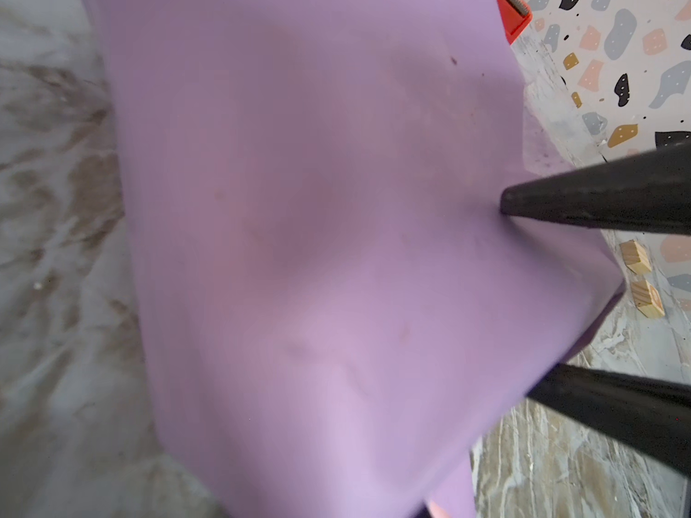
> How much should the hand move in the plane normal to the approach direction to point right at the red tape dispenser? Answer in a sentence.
Move the gripper 0.11m right and 0.13m up.
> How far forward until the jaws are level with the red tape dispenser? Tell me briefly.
Around 0.19m to go.
